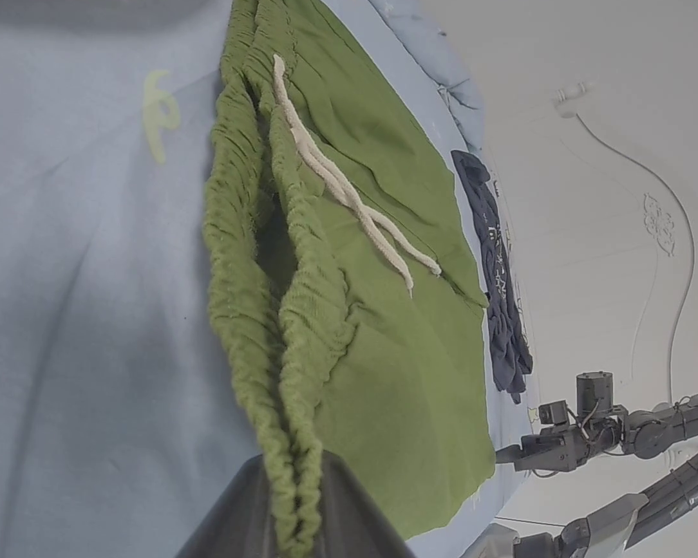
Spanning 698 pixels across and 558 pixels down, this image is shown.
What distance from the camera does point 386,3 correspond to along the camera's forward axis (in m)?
0.59

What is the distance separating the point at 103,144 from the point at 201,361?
0.343ft

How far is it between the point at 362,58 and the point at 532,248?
1.10 metres

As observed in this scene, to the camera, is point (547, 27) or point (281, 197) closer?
point (281, 197)

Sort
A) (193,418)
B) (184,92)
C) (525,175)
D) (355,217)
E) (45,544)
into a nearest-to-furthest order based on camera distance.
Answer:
1. (45,544)
2. (193,418)
3. (184,92)
4. (355,217)
5. (525,175)

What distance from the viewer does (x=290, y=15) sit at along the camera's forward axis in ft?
0.70

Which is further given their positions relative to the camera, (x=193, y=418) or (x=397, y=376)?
(x=397, y=376)

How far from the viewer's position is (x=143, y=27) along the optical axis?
0.13 m

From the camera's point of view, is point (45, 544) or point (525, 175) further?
point (525, 175)

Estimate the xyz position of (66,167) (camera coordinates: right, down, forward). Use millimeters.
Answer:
(-107, -45, 97)

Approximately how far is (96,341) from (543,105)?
1.74 m

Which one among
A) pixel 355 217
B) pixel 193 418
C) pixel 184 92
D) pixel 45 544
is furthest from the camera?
pixel 355 217

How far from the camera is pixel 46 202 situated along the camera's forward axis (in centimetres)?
8.9

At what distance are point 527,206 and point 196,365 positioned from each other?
54.48 inches

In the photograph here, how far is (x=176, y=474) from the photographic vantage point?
0.11 metres

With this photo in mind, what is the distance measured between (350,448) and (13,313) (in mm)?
143

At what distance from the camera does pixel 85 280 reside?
0.10 metres

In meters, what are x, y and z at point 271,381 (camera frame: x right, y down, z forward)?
(-0.024, 0.033, 0.102)

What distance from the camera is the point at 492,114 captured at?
57.48 inches

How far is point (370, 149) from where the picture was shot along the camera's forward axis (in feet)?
0.81

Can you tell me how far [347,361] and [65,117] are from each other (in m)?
0.17

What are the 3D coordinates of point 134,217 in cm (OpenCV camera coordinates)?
(-8.9, -2.7, 12.0)

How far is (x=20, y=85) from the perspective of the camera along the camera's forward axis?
0.265ft
